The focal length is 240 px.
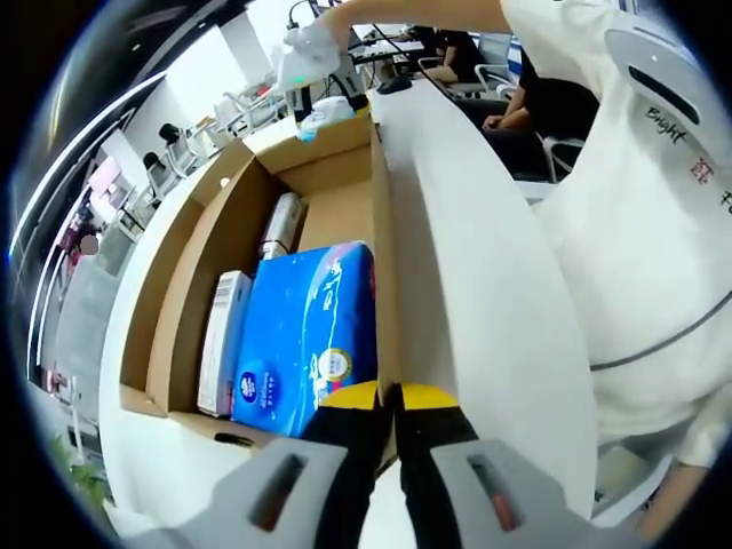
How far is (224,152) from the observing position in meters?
0.234

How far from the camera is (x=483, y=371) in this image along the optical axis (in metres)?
0.156

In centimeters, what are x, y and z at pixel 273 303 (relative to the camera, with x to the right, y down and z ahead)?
(-7.5, 1.7, 15.7)

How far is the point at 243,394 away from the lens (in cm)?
12.7

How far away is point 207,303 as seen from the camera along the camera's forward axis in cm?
16.2

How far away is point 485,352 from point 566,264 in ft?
0.380

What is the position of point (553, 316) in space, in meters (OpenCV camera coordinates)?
(0.139, 0.030, 0.159)

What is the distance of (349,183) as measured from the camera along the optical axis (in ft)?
0.955

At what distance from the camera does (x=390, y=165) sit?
0.302m

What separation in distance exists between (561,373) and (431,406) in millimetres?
132

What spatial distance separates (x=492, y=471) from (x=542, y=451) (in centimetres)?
13.1

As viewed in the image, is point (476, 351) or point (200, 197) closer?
point (476, 351)

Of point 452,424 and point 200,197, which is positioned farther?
point 200,197

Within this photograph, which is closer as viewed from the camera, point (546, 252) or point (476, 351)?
point (476, 351)

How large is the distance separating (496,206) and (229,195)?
0.911 ft

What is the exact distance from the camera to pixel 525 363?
0.490 feet

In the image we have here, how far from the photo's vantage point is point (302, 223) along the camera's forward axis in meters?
0.277

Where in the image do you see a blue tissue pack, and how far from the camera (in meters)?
[303, 331], 0.139 meters
